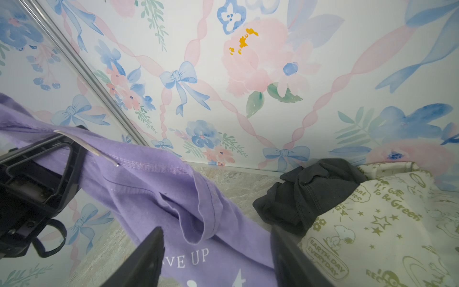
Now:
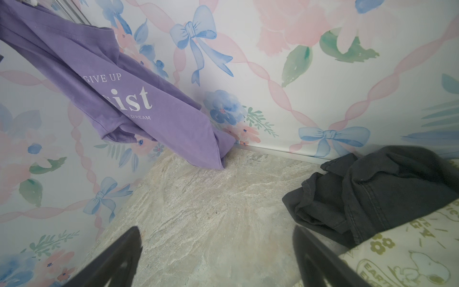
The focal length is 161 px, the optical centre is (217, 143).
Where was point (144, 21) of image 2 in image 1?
[137, 67]
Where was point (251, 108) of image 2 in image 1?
[225, 134]
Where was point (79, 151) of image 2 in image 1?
hidden
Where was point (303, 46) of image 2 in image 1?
[257, 92]
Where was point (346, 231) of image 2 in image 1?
[298, 222]
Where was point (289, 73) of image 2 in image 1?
[251, 108]
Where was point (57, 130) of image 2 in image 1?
hidden
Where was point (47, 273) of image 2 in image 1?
out of view
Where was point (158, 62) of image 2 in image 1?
[147, 97]
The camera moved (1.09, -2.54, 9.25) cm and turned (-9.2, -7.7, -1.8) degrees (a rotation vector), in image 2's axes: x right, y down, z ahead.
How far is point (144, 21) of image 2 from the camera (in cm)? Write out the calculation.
In image 1: (137, 67)
Lens distortion: small, but non-square pixels can throw off triangulation
Depth ≈ 42.7 cm
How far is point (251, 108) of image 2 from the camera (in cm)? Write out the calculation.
In image 1: (225, 134)
Lens distortion: small
Without the rotation = (225, 134) rotated by (9.2, 7.7, 1.8) degrees = (248, 108)
Disparity in x = 248 - 251 = -3 px, too small to triangulate
Depth ≈ 46.8 cm
